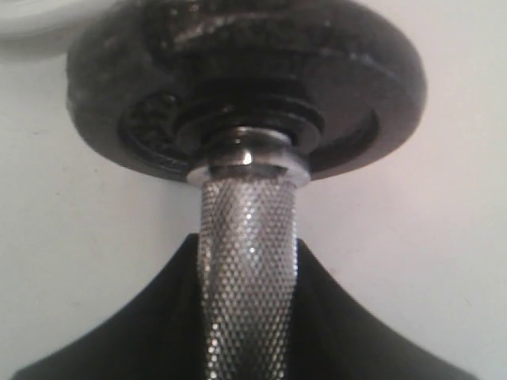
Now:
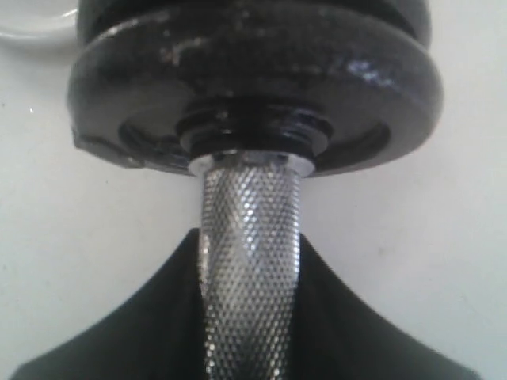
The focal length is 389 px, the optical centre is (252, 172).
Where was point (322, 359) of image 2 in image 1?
on the gripper
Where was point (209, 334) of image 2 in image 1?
moved
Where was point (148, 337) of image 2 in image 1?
on the gripper
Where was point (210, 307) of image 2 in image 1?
moved
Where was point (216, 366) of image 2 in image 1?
moved
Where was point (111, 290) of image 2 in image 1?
[48, 304]
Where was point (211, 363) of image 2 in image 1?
moved
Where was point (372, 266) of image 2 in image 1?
hidden
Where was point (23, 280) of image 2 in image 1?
out of view
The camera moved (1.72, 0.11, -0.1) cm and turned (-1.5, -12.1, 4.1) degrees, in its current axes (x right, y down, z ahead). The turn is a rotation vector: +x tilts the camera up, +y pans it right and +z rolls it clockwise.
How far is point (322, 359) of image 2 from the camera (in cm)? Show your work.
Match in image 1: it moves with the camera, so can't triangulate
Depth by eye ≈ 7.0 cm
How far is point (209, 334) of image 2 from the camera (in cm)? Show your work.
Match in image 1: it moved, so can't triangulate
Depth by eye ≈ 8.2 cm
